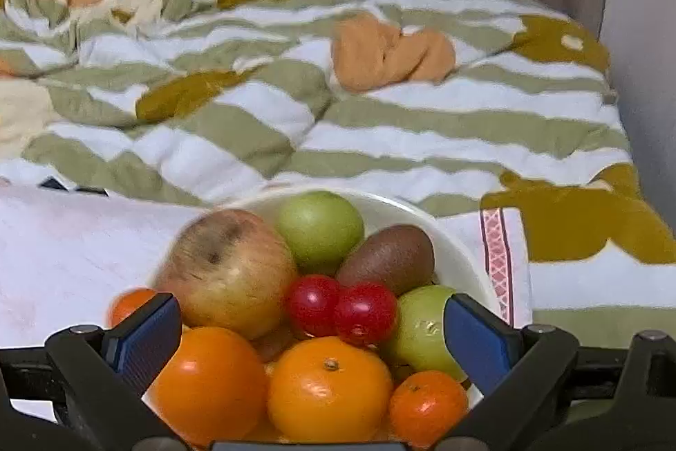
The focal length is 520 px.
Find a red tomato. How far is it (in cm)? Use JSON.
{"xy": [364, 308], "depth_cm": 23.4}
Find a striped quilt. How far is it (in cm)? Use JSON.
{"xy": [88, 45], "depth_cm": 94.5}
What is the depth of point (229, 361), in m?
0.218
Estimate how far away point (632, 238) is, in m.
0.426
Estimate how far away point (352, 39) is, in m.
0.846
